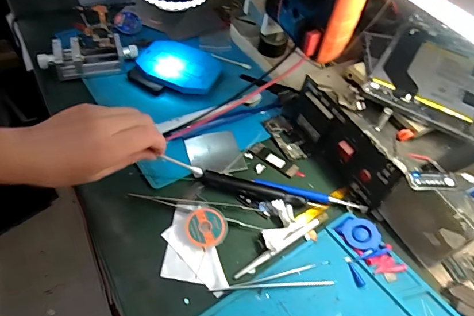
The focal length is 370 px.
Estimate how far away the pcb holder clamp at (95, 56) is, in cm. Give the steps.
Edge pixels: (37, 63), (137, 49)
Actual size parallel to the image plane ≈ 15.0 cm
Apparent size = √((137 - 37)² + (63 - 49)²) = 101 px
Distance from the camera = focal length · actual size / apparent size = 370 · 15.0 / 101 = 55.0 cm
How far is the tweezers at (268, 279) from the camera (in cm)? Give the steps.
Edge pixels: (209, 291), (334, 282)
Actual size parallel to the image plane ≈ 12.6 cm
Apparent size = √((334 - 209)² + (291 - 282)²) = 125 px
Distance from the camera = focal length · actual size / apparent size = 370 · 12.6 / 125 = 37.3 cm
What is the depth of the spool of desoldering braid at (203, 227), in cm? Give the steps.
Edge pixels: (184, 227), (227, 227)
Actual size parallel to the image plane ≈ 4.7 cm
Apparent size = 227 - 184 = 43 px
Distance from the camera = focal length · actual size / apparent size = 370 · 4.7 / 43 = 40.4 cm
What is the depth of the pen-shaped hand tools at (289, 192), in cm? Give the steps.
Edge pixels: (201, 176), (365, 210)
Actual size parallel to the image plane ≈ 19.9 cm
Apparent size = √((365 - 201)² + (210 - 176)²) = 167 px
Distance from the camera = focal length · actual size / apparent size = 370 · 19.9 / 167 = 44.1 cm
